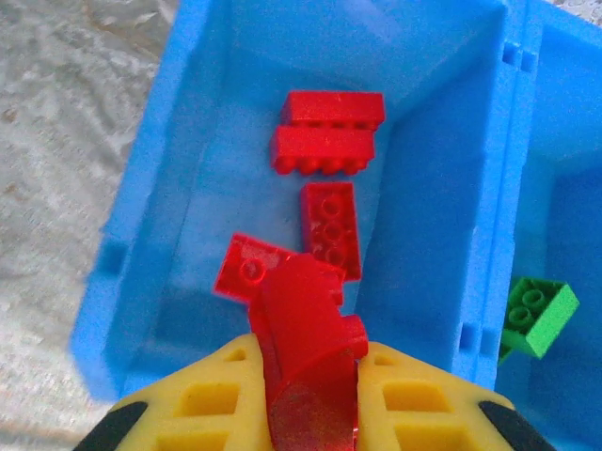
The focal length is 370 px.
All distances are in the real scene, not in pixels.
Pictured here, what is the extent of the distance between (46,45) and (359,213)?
0.231 m

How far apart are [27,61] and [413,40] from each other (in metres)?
0.236

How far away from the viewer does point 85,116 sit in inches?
9.15

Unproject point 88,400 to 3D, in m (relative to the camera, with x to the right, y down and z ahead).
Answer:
(-0.128, 0.103, 0.216)

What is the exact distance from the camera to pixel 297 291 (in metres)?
0.090

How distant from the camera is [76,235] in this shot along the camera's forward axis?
0.224 m

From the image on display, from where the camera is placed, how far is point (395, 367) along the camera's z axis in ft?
0.245

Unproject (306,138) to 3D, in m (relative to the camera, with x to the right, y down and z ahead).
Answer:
(0.000, -0.054, 0.229)

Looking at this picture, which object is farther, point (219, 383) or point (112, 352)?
point (112, 352)

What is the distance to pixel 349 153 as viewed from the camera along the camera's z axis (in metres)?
0.234

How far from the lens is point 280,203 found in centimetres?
25.3

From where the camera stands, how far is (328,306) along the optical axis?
8.4 centimetres

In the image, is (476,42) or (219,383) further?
(476,42)

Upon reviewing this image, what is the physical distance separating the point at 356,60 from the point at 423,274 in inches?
5.73

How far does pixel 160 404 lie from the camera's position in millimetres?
64

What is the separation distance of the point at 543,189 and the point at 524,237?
0.047 meters

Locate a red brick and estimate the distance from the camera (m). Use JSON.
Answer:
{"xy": [301, 310], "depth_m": 0.084}
